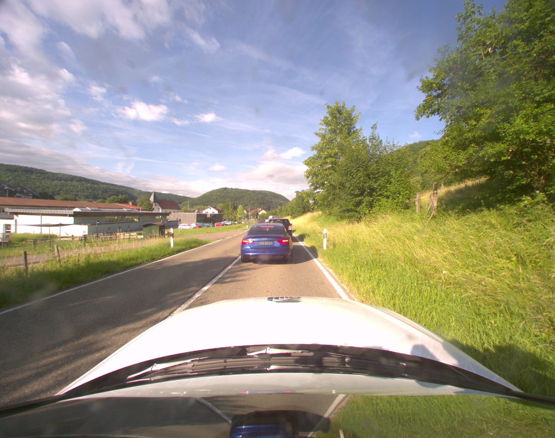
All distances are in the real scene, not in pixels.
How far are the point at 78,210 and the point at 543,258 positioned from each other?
68.9m

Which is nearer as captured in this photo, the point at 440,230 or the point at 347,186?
the point at 440,230

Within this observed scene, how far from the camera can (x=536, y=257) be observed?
12.5 ft

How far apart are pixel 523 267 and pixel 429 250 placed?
77.1 inches

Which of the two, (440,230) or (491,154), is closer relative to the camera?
(491,154)

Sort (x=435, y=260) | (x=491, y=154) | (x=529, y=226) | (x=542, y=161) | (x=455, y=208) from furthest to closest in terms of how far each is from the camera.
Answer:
(x=455, y=208) > (x=542, y=161) > (x=491, y=154) > (x=529, y=226) > (x=435, y=260)

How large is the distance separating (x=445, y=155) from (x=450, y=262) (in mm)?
3976

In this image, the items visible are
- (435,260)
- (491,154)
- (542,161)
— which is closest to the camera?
(435,260)

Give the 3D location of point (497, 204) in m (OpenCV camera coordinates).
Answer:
(7.03, -0.43, 6.76)

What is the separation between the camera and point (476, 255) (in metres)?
4.84

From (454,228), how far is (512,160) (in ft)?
8.47

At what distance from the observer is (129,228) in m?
54.0

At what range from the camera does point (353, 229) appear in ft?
38.1

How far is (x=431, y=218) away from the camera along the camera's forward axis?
29.8 feet

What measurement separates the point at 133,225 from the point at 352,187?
59.9 m

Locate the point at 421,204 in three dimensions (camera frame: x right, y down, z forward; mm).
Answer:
(9453, -851, 14020)

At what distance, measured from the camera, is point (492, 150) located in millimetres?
5147

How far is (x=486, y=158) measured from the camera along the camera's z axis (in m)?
5.95

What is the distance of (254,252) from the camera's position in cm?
661

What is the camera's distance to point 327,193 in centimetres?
2411

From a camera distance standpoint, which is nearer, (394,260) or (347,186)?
(394,260)

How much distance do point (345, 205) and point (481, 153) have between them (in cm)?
1240

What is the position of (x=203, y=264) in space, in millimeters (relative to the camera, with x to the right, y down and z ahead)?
(-2637, 1560, 6989)
